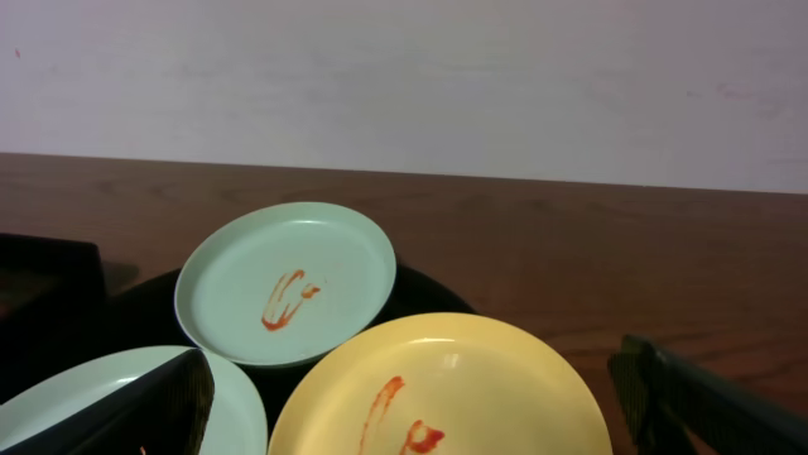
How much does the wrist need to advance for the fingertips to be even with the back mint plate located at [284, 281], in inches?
9.3 inches
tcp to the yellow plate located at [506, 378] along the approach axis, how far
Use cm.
13.5 centimetres
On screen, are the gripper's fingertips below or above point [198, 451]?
above
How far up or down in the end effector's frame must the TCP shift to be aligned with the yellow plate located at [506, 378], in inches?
down 5.3 inches
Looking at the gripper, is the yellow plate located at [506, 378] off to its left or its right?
right
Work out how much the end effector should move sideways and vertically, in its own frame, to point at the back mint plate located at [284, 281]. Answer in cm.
left 10.4 centimetres, down 12.4 centimetres
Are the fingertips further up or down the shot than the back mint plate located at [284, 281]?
down
